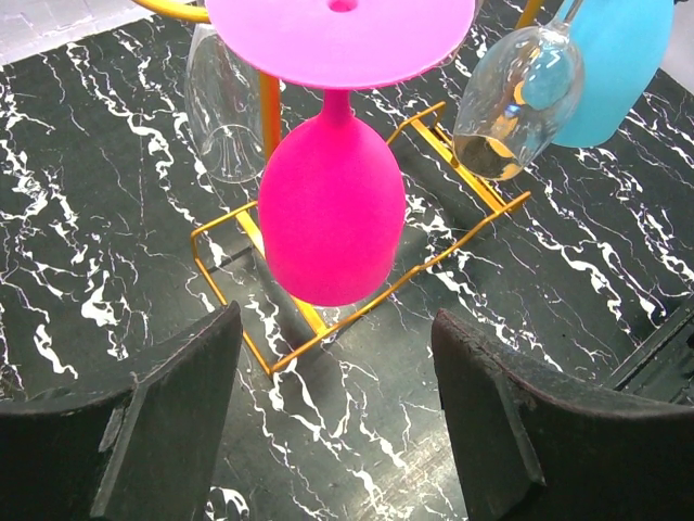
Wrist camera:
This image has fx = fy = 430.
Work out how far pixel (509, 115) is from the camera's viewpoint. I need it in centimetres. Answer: I'd say 25.6 cm.
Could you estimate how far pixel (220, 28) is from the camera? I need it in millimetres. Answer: Close to 111 mm.
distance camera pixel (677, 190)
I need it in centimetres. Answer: The depth is 55.5 cm.
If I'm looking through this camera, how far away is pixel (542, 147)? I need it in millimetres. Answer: 277 mm from the camera.
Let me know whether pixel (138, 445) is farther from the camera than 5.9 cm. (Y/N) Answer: Y.
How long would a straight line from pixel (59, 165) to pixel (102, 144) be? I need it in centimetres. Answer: Estimated: 5.0 cm.
